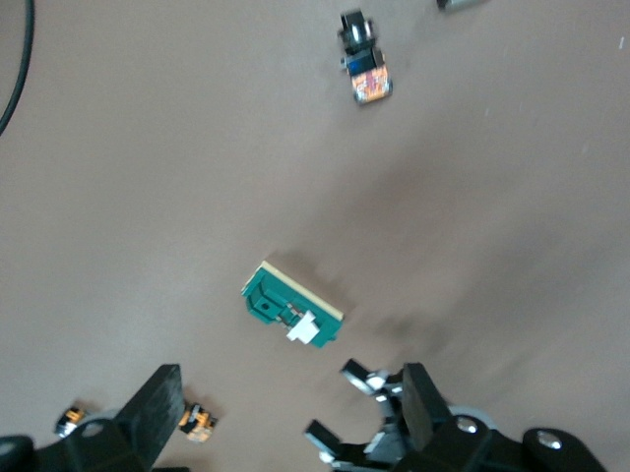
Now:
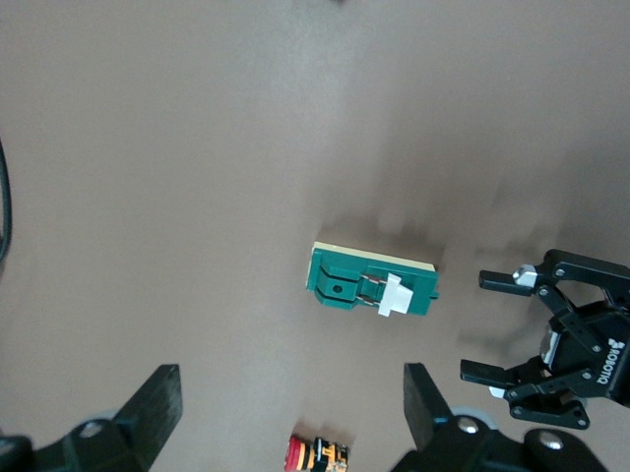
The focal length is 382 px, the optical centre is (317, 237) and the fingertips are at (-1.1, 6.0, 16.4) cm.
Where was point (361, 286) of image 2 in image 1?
[283, 311]
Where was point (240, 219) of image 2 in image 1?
[212, 218]
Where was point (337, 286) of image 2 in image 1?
[265, 304]
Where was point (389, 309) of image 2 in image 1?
[296, 336]
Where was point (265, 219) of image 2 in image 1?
[232, 227]
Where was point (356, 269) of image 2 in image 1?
[285, 298]
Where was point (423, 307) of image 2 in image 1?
[321, 343]
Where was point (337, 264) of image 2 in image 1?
[273, 287]
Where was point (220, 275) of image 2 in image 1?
[175, 253]
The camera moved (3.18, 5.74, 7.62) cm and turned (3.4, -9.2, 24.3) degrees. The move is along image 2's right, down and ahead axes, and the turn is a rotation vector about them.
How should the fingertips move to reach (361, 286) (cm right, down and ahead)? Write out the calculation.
In image 1: (283, 311)
Lens distortion: small
Corrected for the turn = (283, 311) rotated by (-3.4, 9.2, -24.3) degrees = (382, 329)
Disparity in y = 329 - 286 = 43 px
Pixels from centre = 329 - 237 = 92 px
Depth = (focal length * move down - pixels from centre * move ahead) / disparity = (382 * 5.74 - 92 * 7.62) / 43 = (2192.68 - 701.04) / 43 = 1491.64 / 43 = 34.7 cm
Right of the camera = (x - centre x) * depth / focal length = (361 - 317) * 34.7 / 382 = 4.0 cm
Down from the camera = (y - centre y) * depth / focal length = (286 - 237) * 34.7 / 382 = 4.5 cm
Offset = (right, down, depth) - fingertips = (4.0, 4.5, 34.7) - (-1.1, 6.0, 16.4) = (5.1, -1.5, 18.3) cm
Between the fingers? no
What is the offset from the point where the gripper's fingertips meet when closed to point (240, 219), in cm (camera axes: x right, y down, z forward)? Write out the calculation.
In image 1: (212, 218)
Lens distortion: small
Corrected for the turn = (212, 218) rotated by (-3.4, 9.2, -24.3) degrees = (280, 271)
Disparity in y = 271 - 219 = 52 px
Pixels from centre = 271 - 237 = 34 px
Depth = (focal length * move down - pixels from centre * move ahead) / disparity = (382 * 5.74 - 34 * 7.62) / 52 = (2192.68 - 259.08) / 52 = 1933.6 / 52 = 37.2 cm
Right of the camera = (x - centre x) * depth / focal length = (240 - 317) * 37.2 / 382 = -7.5 cm
Down from the camera = (y - centre y) * depth / focal length = (219 - 237) * 37.2 / 382 = -1.8 cm
Offset = (right, down, depth) - fingertips = (-7.5, -1.8, 37.2) - (-1.1, 6.0, 16.4) = (-6.4, -7.8, 20.8) cm
Between the fingers? no
